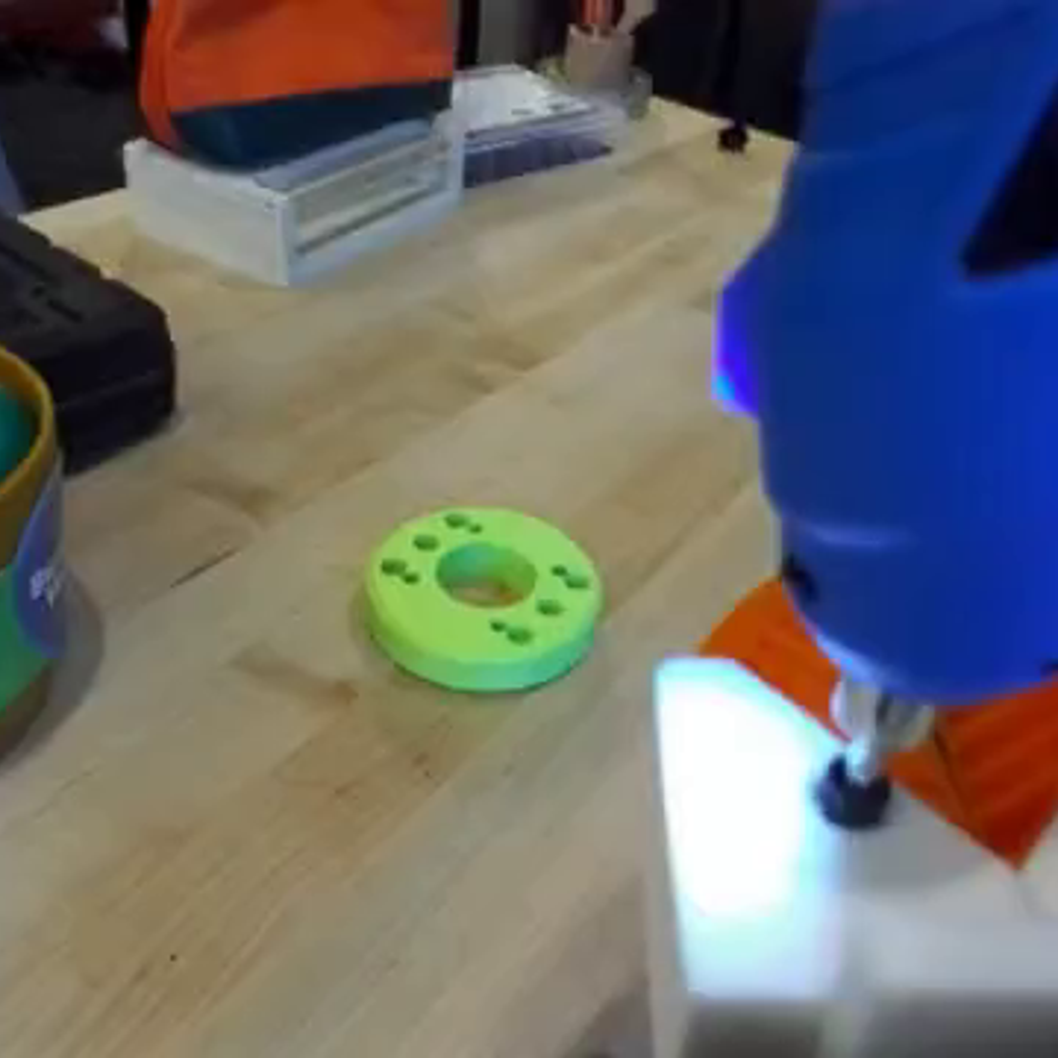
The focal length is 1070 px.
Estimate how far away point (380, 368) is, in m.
0.549
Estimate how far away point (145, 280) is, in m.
0.586
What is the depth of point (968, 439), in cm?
10.3
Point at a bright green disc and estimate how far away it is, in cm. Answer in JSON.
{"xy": [483, 586], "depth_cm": 42.1}
